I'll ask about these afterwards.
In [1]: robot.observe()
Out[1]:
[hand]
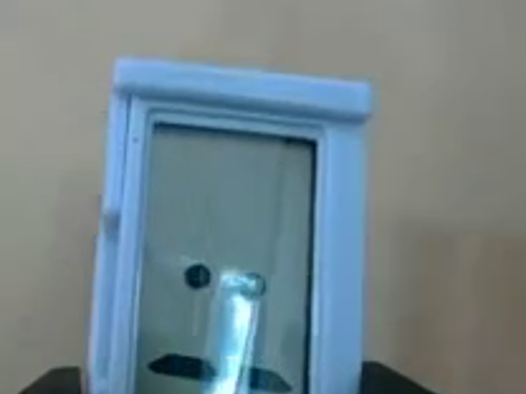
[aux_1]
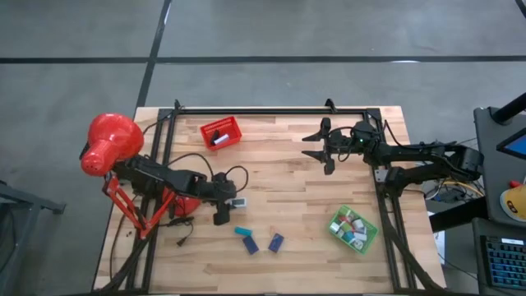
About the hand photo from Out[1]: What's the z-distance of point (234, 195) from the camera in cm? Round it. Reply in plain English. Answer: About 11 cm from the camera.
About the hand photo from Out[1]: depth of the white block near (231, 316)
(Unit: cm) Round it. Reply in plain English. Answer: It's about 10 cm away.
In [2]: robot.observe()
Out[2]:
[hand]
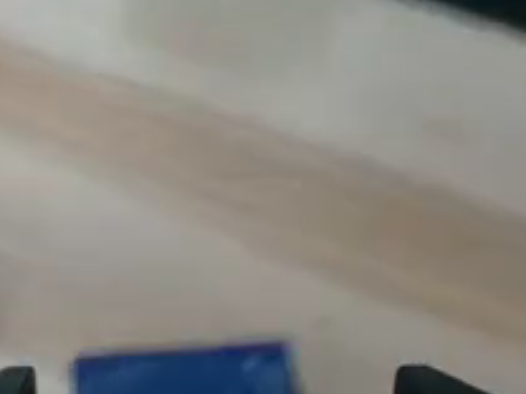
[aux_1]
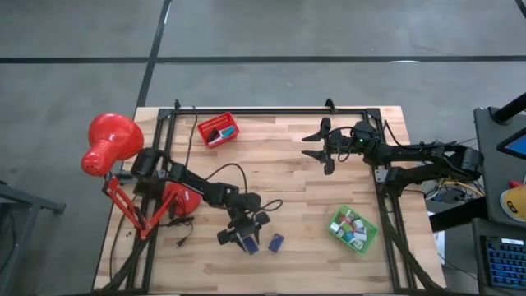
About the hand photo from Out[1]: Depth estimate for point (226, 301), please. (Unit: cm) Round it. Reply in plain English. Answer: Point (226, 301) sits about 10 cm away.
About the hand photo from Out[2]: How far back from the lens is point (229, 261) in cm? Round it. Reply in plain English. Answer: I'd estimate 16 cm.
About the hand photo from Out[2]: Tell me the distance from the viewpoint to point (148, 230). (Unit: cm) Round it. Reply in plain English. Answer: Around 16 cm.
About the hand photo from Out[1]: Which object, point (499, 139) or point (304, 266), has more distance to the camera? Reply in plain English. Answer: Point (499, 139) is the farther one.
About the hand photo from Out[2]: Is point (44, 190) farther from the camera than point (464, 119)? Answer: No
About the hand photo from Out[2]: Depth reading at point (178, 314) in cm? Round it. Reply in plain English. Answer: Looks like 15 cm.
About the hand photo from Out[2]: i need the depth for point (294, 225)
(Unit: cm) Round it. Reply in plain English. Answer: Estimated at 17 cm.
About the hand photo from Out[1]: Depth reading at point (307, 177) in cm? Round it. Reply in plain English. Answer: 11 cm or so.
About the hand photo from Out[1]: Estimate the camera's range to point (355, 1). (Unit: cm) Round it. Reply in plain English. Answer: That's 16 cm.
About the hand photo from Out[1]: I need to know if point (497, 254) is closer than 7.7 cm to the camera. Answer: No
